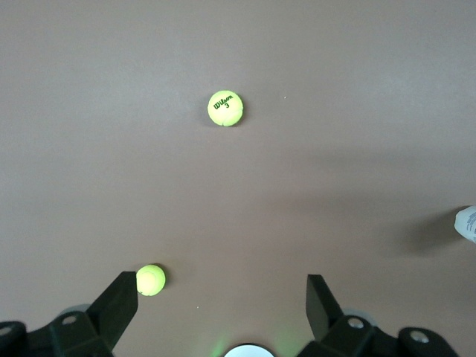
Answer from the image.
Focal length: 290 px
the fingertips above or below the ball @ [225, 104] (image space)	below
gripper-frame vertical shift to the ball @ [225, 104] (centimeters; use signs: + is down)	-17.3
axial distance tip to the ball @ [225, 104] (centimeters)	39.4
